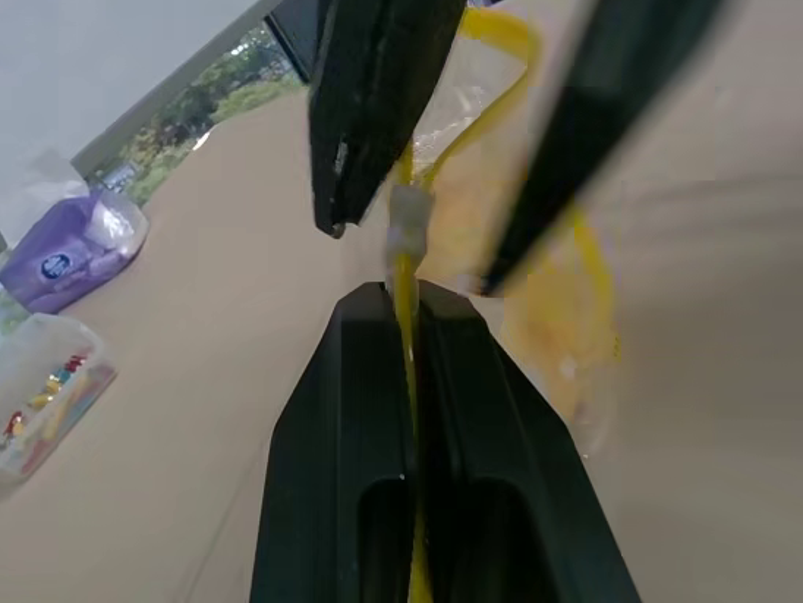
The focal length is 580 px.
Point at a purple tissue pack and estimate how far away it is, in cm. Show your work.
Pixel: (91, 235)
Edges: (22, 303), (125, 199)
Span in pixels = √((125 - 22)² + (303 - 199)²) = 146 px
True span ≈ 13.6 cm
Distance from the camera = focal length × true span / span in pixels = 580 × 13.6 / 146 = 54.0 cm
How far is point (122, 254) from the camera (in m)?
0.541
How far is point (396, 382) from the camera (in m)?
0.068
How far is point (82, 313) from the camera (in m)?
0.512
